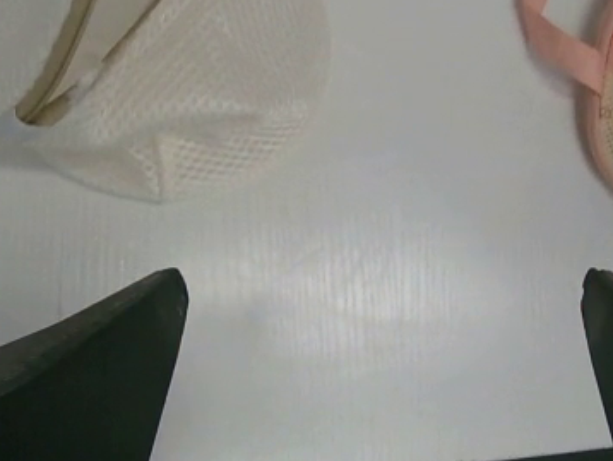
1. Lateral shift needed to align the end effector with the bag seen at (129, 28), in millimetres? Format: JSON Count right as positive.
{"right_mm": -98}
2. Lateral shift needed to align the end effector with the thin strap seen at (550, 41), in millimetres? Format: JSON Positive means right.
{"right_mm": 98}
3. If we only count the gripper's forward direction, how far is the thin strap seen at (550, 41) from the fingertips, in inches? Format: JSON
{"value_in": 9.7}
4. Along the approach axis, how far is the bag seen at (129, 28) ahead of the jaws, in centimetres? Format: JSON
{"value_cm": 13.2}
